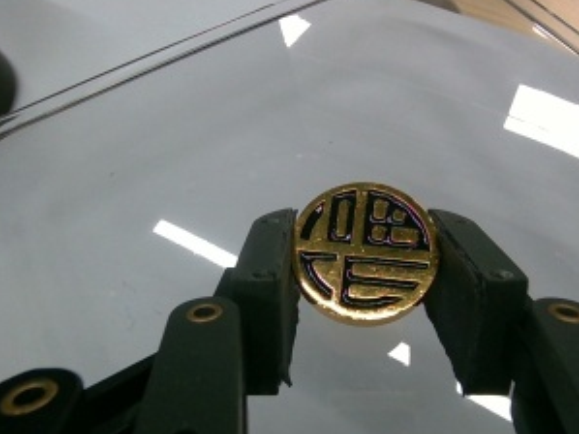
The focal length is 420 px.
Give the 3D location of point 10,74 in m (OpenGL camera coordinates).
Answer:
(-0.141, 0.072, -0.226)

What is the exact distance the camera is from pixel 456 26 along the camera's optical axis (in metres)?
0.21

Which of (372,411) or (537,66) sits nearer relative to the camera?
(372,411)

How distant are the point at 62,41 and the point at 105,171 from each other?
97 mm

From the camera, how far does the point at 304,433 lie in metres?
0.14

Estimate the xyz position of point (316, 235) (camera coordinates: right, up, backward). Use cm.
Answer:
(0.6, -0.4, -9.5)

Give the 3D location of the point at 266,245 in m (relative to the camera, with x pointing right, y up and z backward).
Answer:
(-0.005, -0.006, -0.089)

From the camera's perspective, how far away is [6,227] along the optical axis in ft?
0.64

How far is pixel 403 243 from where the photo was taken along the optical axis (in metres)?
0.09

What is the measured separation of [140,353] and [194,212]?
60mm

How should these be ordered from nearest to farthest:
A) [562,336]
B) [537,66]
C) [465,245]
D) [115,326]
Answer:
[562,336] → [465,245] → [115,326] → [537,66]

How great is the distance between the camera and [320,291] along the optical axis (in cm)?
9.0

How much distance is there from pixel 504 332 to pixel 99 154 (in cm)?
19.2

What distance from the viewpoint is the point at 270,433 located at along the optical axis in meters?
0.14

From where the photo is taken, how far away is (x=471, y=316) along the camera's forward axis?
0.243 ft

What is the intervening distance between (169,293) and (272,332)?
0.10 metres

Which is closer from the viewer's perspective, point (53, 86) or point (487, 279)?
point (487, 279)

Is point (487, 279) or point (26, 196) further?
point (26, 196)

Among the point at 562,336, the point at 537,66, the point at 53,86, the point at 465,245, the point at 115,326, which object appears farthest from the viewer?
the point at 53,86

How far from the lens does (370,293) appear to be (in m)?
0.09

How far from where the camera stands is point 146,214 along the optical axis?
188 mm

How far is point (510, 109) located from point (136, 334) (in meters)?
0.19

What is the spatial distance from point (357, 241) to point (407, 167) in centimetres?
9.9
